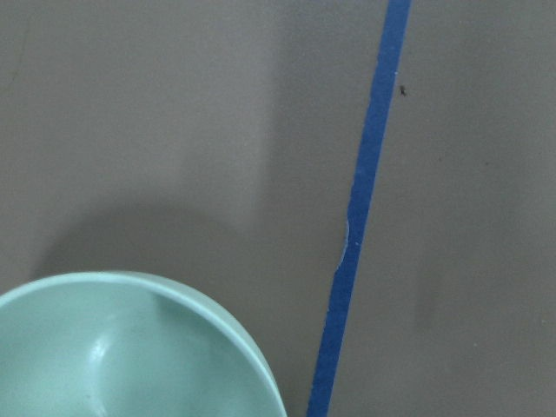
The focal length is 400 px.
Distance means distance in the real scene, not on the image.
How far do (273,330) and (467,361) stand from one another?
3.72 inches

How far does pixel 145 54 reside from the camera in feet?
0.613

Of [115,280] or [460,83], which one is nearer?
[115,280]

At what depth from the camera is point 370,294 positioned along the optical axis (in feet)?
0.627

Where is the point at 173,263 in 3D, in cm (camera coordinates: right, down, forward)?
(-5.1, 2.7, 19.4)

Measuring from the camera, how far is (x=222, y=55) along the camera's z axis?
0.609 ft

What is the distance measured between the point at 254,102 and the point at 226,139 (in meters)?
0.021

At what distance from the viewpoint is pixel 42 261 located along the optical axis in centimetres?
19.6

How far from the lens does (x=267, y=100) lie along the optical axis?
0.186 meters

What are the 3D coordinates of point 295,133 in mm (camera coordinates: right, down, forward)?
(8, -34, 187)

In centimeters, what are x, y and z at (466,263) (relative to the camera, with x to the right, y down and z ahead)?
(8.9, 2.7, 18.9)

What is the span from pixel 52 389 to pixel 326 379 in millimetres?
126

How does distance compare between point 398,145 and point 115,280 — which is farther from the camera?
point 398,145

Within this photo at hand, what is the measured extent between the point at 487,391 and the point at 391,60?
0.537 ft

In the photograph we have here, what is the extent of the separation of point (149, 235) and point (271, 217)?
0.059 m

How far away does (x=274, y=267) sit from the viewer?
192 millimetres

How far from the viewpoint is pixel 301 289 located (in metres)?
0.192

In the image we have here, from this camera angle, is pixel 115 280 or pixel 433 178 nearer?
pixel 115 280

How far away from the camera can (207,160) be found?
0.189 m

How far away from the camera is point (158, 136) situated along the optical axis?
19.0 cm

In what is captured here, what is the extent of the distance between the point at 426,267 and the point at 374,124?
7.1 cm
